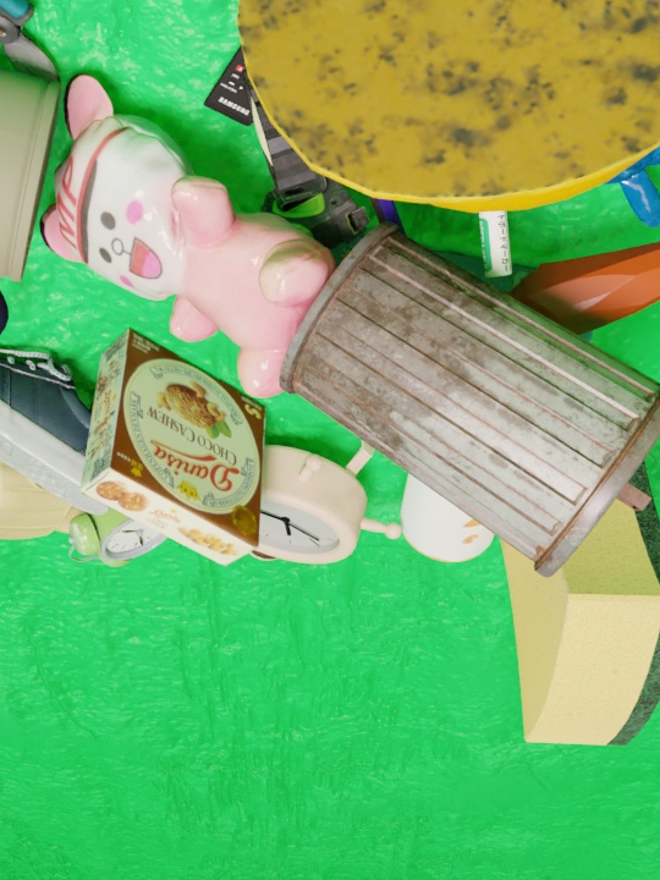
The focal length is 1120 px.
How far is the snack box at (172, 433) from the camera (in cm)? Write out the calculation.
Endpoints: (127, 330), (230, 563)
True size ~ 19.9 cm
Size in pixels = sqrt((230 - 127)**2 + (563 - 330)**2) = 255 px
Distance = focal length * true size / size in pixels = 1120 * 19.9 / 255 = 87.4 cm
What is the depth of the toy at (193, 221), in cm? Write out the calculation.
Endpoints: (67, 89), (328, 280)
True size ~ 20.6 cm
Size in pixels = sqrt((328 - 67)**2 + (280 - 89)**2) = 323 px
Distance = focal length * true size / size in pixels = 1120 * 20.6 / 323 = 71.4 cm
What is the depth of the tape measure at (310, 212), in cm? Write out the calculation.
Endpoints: (272, 189), (359, 238)
True size ~ 6.5 cm
Size in pixels = sqrt((359 - 272)**2 + (238 - 189)**2) = 100 px
Distance = focal length * true size / size in pixels = 1120 * 6.5 / 100 = 72.8 cm
